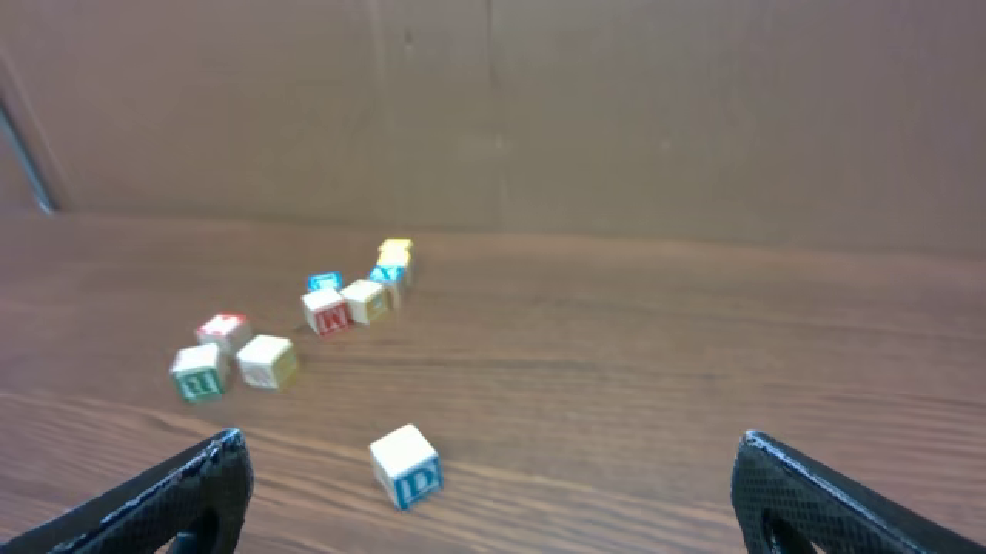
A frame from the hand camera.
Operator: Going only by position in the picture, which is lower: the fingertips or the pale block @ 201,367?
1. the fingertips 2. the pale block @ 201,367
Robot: 1. the fingertips
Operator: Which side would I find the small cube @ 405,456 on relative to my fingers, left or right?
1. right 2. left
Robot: 2. left
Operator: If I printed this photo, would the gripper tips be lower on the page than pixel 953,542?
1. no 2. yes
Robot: 1. no
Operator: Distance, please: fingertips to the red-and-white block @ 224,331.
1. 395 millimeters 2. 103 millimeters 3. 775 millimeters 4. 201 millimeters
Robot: 1. 395 millimeters
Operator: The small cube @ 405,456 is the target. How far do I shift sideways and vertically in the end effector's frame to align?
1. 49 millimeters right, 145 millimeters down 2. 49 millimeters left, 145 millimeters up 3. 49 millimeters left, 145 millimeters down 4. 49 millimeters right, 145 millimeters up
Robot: 3. 49 millimeters left, 145 millimeters down
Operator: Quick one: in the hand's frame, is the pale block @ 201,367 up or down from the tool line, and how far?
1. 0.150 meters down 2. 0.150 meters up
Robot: 1. 0.150 meters down
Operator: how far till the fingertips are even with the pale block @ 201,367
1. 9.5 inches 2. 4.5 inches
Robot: 1. 9.5 inches
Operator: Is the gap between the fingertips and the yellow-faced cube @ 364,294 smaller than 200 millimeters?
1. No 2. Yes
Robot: 1. No
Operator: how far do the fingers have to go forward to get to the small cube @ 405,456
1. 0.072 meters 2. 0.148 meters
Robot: 2. 0.148 meters
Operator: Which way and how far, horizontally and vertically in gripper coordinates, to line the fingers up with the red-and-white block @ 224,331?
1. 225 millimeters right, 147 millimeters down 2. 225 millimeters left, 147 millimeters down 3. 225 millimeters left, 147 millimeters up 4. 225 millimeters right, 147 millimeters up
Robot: 2. 225 millimeters left, 147 millimeters down
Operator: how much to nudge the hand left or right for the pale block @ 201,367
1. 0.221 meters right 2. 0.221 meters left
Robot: 2. 0.221 meters left
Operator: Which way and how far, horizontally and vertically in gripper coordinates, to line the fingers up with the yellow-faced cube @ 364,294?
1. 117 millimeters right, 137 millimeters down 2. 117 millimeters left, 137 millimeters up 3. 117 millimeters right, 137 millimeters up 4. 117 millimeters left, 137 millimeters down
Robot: 4. 117 millimeters left, 137 millimeters down
